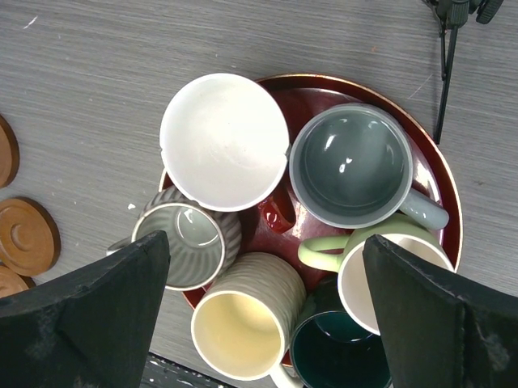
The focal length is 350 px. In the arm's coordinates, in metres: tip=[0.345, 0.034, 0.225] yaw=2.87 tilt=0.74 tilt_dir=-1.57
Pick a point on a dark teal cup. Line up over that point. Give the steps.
Dark teal cup: at (337, 351)
Spot straight below the gripper: (309, 194)
Offset right in the image: about 0.025 m
Offset up in the image: about -0.171 m
Image right, in the arm's axes = (cos(yaw), sin(yaw)) = (cos(2.87), sin(2.87)) = (-0.963, 0.268)
Image up, in the arm's axes = (-sin(yaw), cos(yaw)) = (-0.268, -0.963)
Move = offset right * image right + offset up * image up = 0.025 * (-0.963, 0.268) + (-0.171) * (-0.268, -0.963) = (0.022, 0.171) m
New position = tip + move = (0.345, 0.034) + (0.022, 0.171) = (0.367, 0.205) m
Distance to move = sqrt(0.022^2 + 0.171^2) = 0.172 m
Lined up before moving (within 0.02 m)? 0.172 >= 0.02, so no
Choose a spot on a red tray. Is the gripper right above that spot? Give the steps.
Red tray: at (306, 93)
Spot straight below the gripper: (309, 194)
Offset right in the image: about -0.013 m
Offset up in the image: about 0.086 m
Image right, in the arm's axes = (cos(yaw), sin(yaw)) = (cos(2.87), sin(2.87)) = (-0.963, 0.268)
Image up, in the arm's axes = (-sin(yaw), cos(yaw)) = (-0.268, -0.963)
Move = offset right * image right + offset up * image up = -0.013 * (-0.963, 0.268) + 0.086 * (-0.268, -0.963) = (-0.011, -0.086) m
New position = tip + move = (0.345, 0.034) + (-0.011, -0.086) = (0.334, -0.052) m
Distance to move = sqrt((-0.011)^2 + (-0.086)^2) = 0.087 m
Lined up (within 0.02 m)? 0.087 >= 0.02, so no
